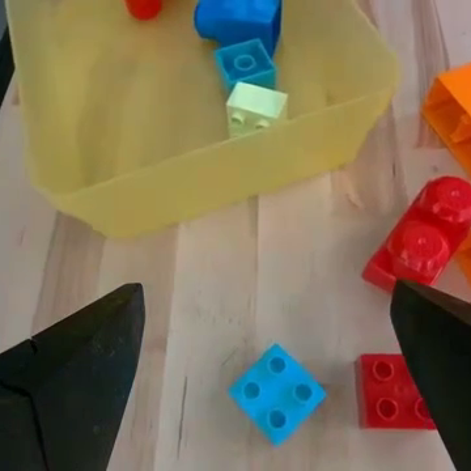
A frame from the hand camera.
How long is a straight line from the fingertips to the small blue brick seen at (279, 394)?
94 millimeters
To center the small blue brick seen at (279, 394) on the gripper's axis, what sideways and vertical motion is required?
8 millimeters to the right, 77 millimeters down
